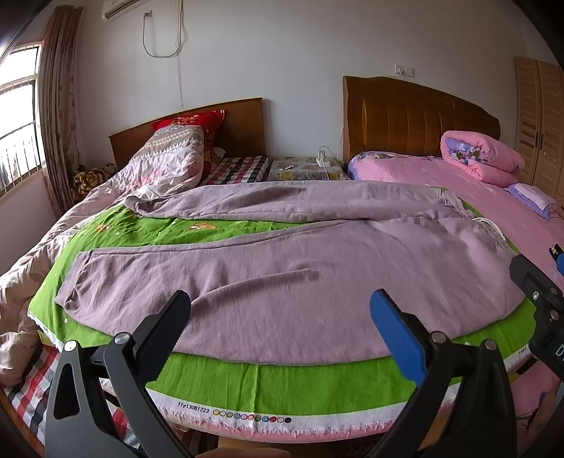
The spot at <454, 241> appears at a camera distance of 12.2 inches.
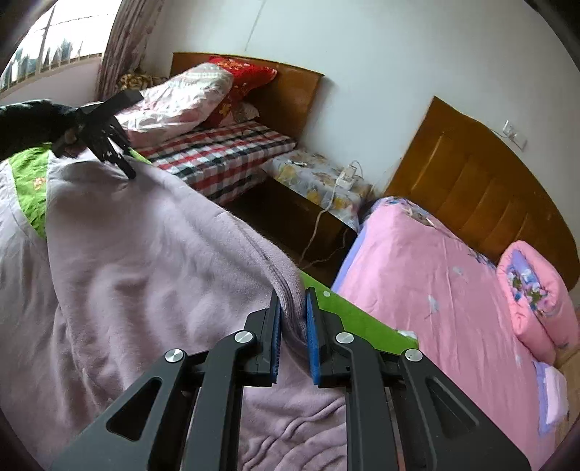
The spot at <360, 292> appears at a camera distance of 20.2 inches.
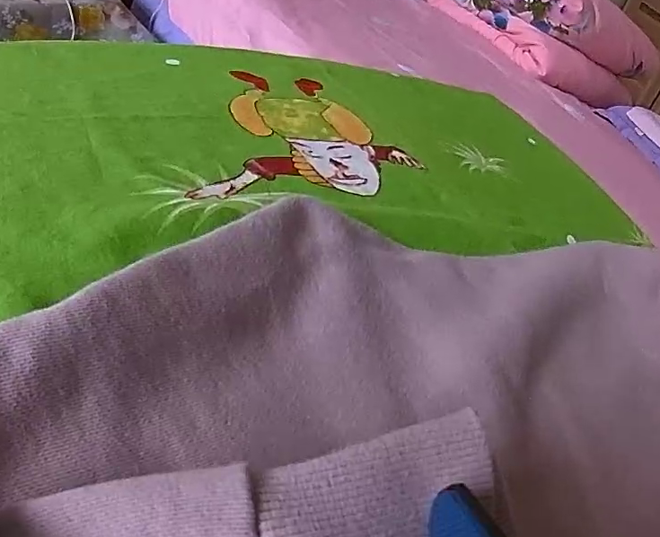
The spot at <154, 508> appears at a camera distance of 4.3 inches.
